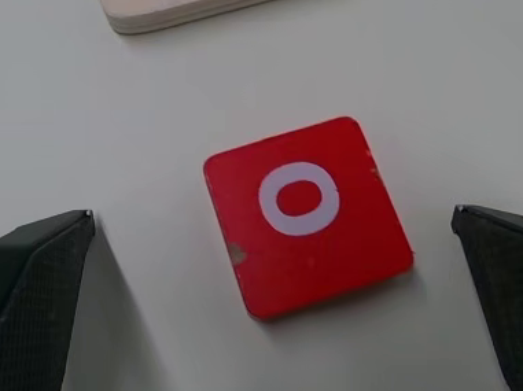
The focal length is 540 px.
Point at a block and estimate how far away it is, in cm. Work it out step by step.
Pixel: (308, 214)
Edge pixels: (280, 136), (334, 297)
Apparent size = √((334 - 280)² + (297 - 136)²) = 170 px
Actual size ≈ 3.0 cm
Distance = focal length · actual size / apparent size = 540 · 3.0 / 170 = 9.5 cm
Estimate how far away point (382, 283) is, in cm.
9.9
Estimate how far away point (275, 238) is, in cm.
9.3
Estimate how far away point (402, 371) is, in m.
0.095
